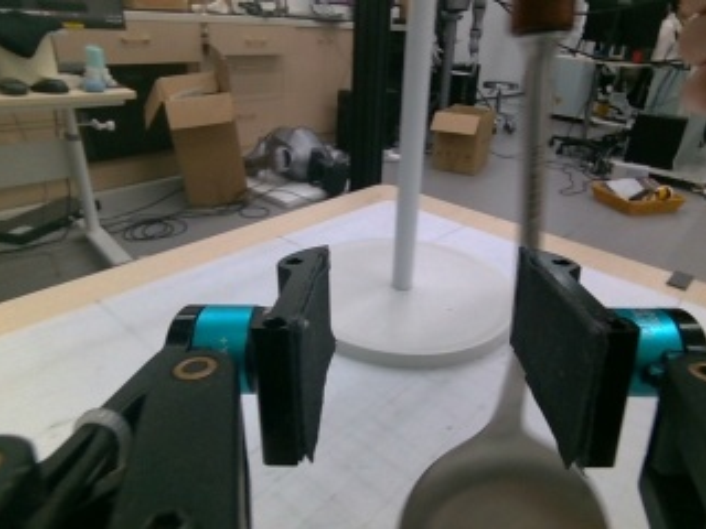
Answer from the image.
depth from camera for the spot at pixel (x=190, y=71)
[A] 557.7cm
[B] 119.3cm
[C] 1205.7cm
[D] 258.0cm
D
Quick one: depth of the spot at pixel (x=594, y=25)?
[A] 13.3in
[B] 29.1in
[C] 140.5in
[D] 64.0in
C
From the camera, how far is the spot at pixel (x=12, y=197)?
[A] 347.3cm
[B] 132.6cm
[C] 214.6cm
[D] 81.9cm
C
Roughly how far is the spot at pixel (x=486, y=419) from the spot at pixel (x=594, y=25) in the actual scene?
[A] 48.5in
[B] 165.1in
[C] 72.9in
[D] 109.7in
B
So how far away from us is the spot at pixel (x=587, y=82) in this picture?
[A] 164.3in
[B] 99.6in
A
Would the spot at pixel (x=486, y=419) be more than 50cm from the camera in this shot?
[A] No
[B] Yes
A
